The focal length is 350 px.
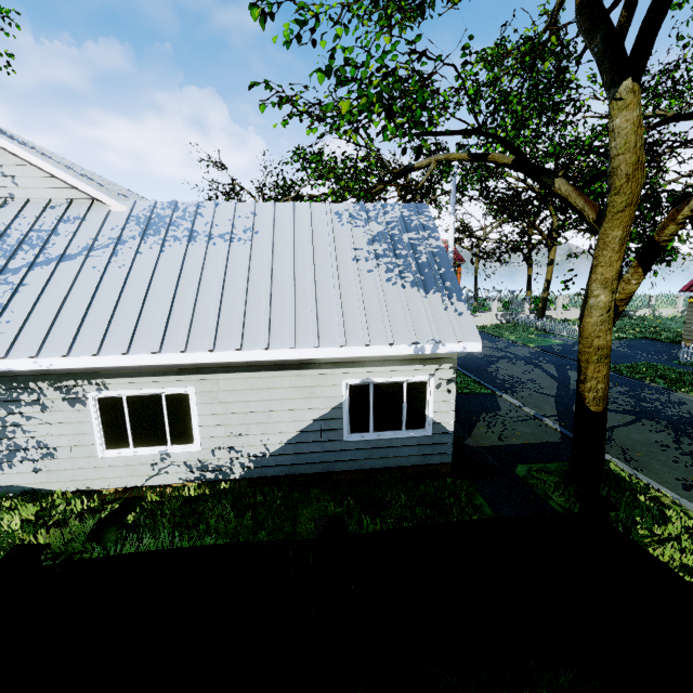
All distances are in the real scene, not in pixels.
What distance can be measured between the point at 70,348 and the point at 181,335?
1.88 m

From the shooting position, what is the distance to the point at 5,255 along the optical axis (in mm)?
7422

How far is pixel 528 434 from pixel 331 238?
8029mm

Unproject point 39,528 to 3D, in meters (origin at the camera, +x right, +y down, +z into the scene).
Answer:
(-5.25, 3.12, 5.93)

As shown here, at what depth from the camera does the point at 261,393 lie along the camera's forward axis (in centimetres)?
718

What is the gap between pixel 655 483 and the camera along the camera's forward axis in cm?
800

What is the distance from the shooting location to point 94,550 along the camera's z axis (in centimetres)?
583

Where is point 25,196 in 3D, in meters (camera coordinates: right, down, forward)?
(-7.94, -3.71, 8.57)

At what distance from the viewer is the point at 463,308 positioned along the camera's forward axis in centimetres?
752

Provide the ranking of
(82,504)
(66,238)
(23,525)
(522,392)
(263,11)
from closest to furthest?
(263,11)
(23,525)
(82,504)
(66,238)
(522,392)

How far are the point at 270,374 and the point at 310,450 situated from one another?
193cm

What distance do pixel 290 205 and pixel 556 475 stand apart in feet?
30.6

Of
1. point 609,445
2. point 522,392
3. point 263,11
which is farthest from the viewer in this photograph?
point 522,392

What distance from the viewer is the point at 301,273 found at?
7797mm

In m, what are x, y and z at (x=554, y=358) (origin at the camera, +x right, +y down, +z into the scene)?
(11.84, 0.71, 19.69)

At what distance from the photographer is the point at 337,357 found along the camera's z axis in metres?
7.22

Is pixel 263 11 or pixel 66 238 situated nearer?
pixel 263 11

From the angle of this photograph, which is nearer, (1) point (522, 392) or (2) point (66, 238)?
(2) point (66, 238)

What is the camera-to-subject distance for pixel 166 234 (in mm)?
8242

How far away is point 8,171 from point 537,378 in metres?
19.5

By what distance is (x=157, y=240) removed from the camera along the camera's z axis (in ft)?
26.5

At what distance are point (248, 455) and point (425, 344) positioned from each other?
438 centimetres

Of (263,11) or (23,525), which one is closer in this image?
(263,11)
